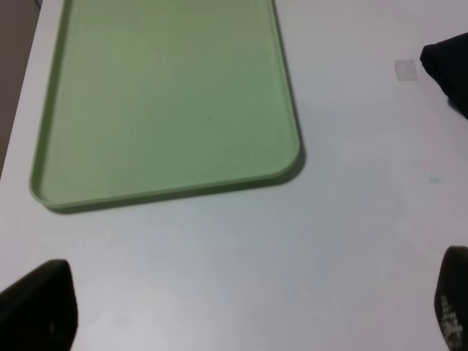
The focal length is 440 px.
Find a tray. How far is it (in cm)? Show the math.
Position in the image: (168, 102)
Edge pixels: (45, 104), (292, 104)
Apparent size = 292 - 45 = 247 px
Actual size ≈ 26.8 cm
Distance from the camera = focal length * actual size / apparent size = 440 * 26.8 / 247 = 47.7 cm
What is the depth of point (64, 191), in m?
0.437
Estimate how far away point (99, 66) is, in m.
0.523
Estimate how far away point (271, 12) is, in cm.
53.1
